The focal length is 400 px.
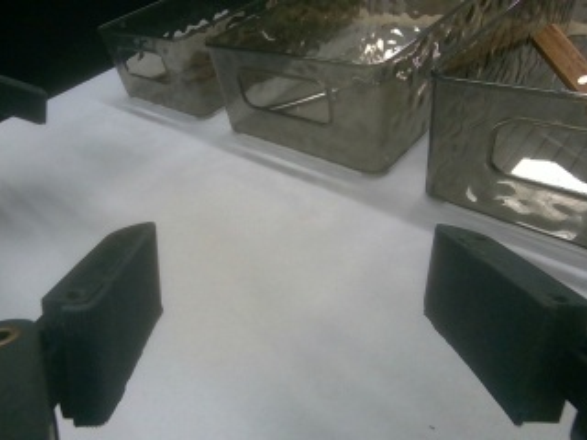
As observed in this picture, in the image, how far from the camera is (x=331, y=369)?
0.582 ft

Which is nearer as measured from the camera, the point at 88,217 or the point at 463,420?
the point at 463,420

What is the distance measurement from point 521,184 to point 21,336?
215mm

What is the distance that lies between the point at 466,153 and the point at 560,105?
0.153 ft

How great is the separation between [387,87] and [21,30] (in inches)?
21.22

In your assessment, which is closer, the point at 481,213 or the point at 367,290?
the point at 367,290

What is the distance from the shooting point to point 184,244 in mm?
250

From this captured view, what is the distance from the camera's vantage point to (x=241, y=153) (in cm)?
32.0

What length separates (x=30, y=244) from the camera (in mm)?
272

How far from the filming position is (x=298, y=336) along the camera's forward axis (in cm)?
19.1

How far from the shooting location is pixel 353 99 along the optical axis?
24.1cm

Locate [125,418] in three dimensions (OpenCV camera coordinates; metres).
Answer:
(-0.075, 0.089, 0.171)

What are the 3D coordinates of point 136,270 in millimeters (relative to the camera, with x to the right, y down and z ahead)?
(-32, 10, 78)

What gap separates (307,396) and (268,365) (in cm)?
2.3

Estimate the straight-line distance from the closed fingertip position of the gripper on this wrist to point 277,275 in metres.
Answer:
0.111

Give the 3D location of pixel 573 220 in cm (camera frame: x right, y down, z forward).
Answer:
(13.0, 0.0, 19.8)

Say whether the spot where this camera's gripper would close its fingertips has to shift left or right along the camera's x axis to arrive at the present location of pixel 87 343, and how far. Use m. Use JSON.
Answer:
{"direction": "left", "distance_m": 0.031}

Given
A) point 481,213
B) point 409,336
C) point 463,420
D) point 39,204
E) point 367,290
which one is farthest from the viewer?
point 39,204

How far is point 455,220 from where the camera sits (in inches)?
9.21

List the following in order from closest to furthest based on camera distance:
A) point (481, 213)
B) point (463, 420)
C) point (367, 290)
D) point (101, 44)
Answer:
point (463, 420) < point (367, 290) < point (481, 213) < point (101, 44)

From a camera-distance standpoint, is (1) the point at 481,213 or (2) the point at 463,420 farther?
(1) the point at 481,213

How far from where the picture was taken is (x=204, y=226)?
0.854ft

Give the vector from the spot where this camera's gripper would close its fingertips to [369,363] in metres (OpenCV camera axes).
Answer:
(0.035, 0.056, 0.065)

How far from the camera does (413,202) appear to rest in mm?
250

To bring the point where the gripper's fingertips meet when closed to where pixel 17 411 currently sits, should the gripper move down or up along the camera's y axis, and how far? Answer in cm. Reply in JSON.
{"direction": "down", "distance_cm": 1.7}

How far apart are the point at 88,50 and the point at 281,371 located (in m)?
0.591

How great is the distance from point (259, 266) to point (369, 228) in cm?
6.8
